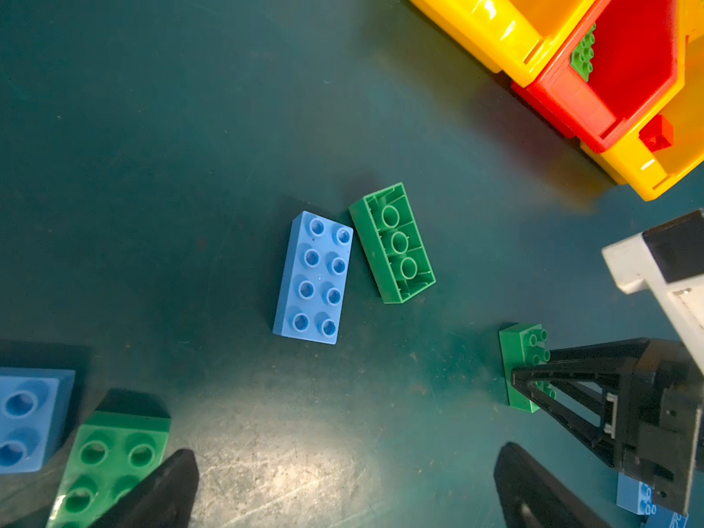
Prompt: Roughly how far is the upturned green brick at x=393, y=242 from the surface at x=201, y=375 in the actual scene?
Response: 133 mm

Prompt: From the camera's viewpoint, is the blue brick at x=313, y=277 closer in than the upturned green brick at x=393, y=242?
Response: Yes

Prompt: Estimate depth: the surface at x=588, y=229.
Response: 350 mm

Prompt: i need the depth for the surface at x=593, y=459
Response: 316 mm

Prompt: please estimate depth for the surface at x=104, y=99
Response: 139 mm

